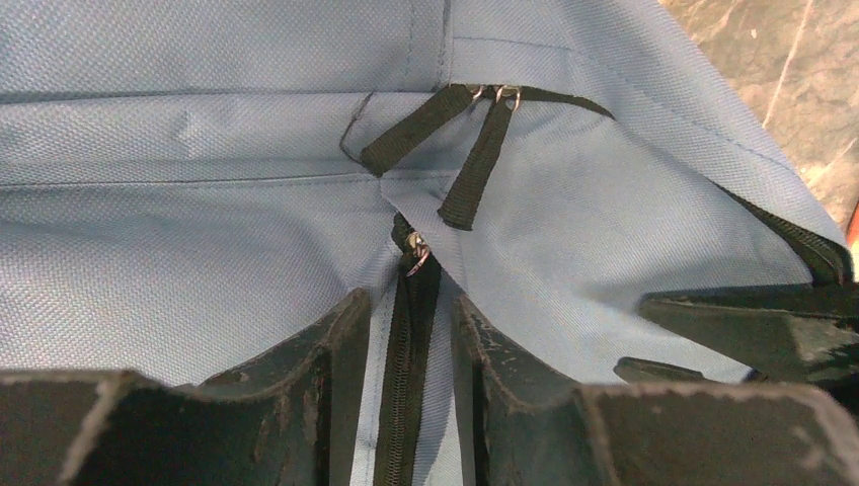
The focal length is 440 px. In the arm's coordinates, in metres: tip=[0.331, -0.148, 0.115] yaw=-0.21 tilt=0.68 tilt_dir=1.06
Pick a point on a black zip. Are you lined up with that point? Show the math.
Black zip: pixel (403, 405)
Spot straight below the gripper: (410, 296)
Gap right in the image: about -0.005 m
Gap up in the image: about -0.034 m
Image right, in the arm's axes = (cos(yaw), sin(yaw)) = (cos(-0.21), sin(-0.21)) = (0.978, -0.208)
Image up, in the arm's axes = (-sin(yaw), cos(yaw)) = (0.208, 0.978)
Move = gap right * image right + gap up * image up = -0.005 * (0.978, -0.208) + (-0.034) * (0.208, 0.978) = (-0.012, -0.032) m
New position = tip + move = (0.331, -0.148) + (-0.012, -0.032) = (0.319, -0.180) m
Distance to move = sqrt((-0.012)^2 + (-0.032)^2) = 0.034 m
Lined up (within 0.02 m)? 0.034 >= 0.02, so no
